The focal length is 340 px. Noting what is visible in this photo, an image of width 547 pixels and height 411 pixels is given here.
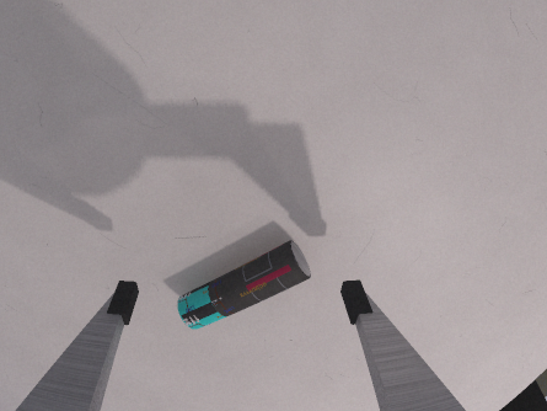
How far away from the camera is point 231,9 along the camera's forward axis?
0.375 ft

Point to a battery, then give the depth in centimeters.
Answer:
(245, 286), 16.0 centimeters

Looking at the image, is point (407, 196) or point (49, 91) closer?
point (49, 91)

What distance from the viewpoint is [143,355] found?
0.218m

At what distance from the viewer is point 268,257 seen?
161mm

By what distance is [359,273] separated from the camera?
0.187m

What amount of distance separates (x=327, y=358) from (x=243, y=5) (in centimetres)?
22.4

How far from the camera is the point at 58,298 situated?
18.7 cm

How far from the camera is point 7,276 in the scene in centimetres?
17.6

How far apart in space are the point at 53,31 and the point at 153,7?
0.046 meters

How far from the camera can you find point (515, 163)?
158mm

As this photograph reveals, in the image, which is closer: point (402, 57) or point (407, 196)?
point (402, 57)

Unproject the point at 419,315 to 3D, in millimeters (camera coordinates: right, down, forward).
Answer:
(101, 76, 213)

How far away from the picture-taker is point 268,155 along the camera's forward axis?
147 millimetres

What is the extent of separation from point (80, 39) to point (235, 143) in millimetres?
81

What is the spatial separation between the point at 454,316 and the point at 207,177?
0.201 meters

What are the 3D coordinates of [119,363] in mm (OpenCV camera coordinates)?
(-115, 124, 225)
